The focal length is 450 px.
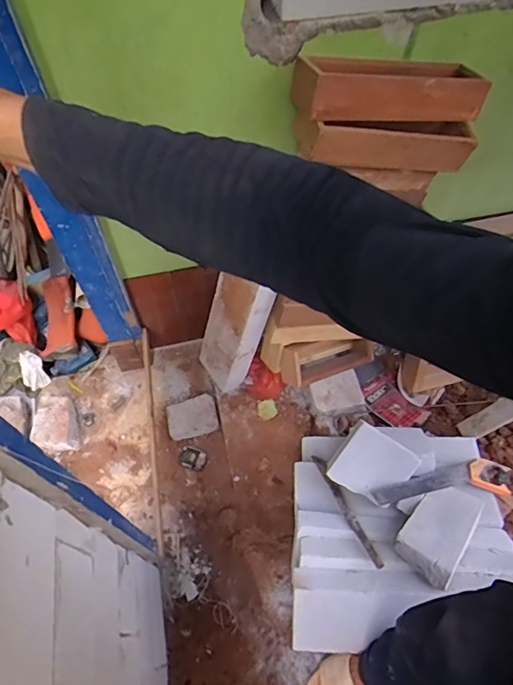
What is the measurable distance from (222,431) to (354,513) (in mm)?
703

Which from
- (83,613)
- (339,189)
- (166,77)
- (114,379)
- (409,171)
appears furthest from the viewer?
(114,379)

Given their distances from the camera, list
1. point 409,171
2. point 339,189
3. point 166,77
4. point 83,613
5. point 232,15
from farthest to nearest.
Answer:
point 409,171 → point 166,77 → point 232,15 → point 83,613 → point 339,189

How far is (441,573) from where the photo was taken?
1.094m

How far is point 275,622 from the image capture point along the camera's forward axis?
1337mm

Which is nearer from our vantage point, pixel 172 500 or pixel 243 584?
pixel 243 584

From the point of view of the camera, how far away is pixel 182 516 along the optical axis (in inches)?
68.74

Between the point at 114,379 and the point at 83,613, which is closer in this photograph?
the point at 83,613

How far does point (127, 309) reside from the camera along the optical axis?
175.6 centimetres

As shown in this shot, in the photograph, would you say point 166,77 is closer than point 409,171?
Yes

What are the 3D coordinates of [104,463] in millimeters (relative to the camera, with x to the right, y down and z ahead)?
(-614, 488, 1831)

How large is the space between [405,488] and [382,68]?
3.769 feet

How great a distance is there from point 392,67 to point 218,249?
3.835ft

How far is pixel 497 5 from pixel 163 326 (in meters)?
1.581

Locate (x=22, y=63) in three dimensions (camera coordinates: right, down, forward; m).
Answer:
(-0.487, -0.580, 0.944)

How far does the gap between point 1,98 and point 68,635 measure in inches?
30.67

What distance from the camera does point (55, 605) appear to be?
0.701 meters

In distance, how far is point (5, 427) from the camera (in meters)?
0.559

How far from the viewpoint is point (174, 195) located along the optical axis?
30.5 centimetres

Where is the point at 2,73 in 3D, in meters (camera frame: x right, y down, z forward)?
(-0.525, -0.557, 0.939)

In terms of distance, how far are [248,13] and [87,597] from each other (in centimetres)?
128.7

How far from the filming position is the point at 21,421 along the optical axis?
1.831 meters

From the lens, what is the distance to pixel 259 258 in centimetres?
32.5
